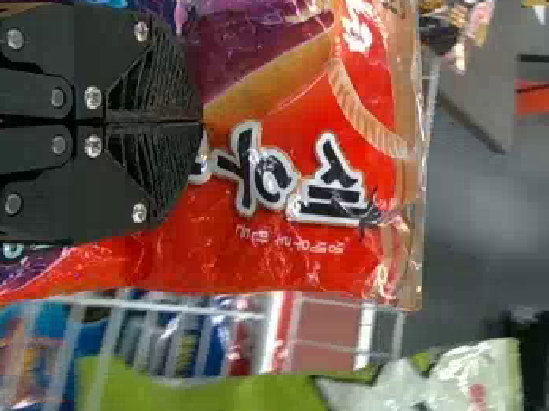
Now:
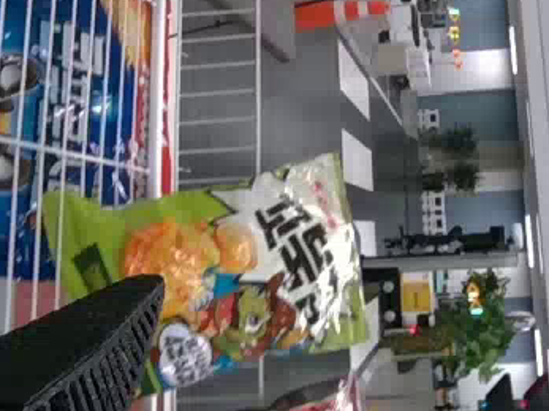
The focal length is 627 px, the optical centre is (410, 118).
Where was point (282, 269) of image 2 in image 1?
out of view
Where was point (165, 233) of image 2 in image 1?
out of view
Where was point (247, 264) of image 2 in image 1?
out of view
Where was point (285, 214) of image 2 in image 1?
out of view
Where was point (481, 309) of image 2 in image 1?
out of view
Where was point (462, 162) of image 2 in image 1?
out of view
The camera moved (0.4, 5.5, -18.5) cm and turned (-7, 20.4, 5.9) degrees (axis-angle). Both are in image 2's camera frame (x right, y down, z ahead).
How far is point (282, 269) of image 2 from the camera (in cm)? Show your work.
Same point in image 1: out of view, so can't triangulate
Depth by eye ≈ 49.2 cm
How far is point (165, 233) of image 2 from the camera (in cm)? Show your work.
Same point in image 1: out of view, so can't triangulate
Depth by eye ≈ 45.5 cm
